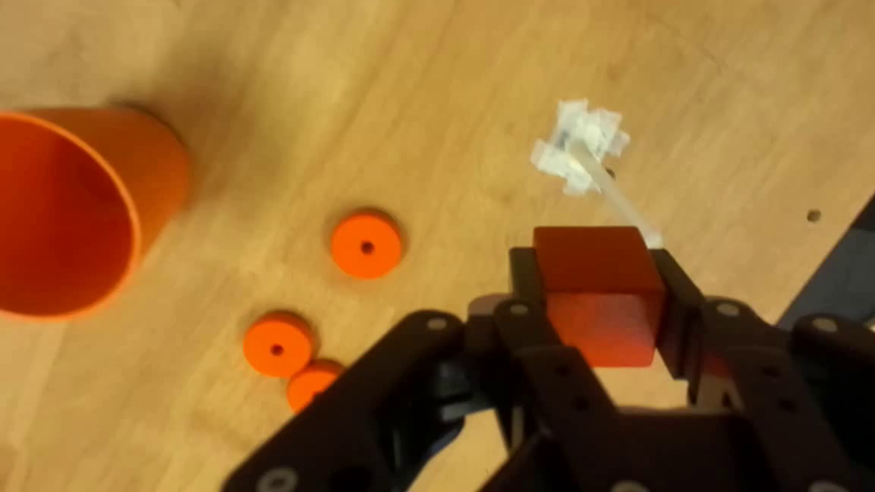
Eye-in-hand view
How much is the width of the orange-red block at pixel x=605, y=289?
Around 31 millimeters.

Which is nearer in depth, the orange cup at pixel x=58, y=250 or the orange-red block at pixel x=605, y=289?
The orange-red block.

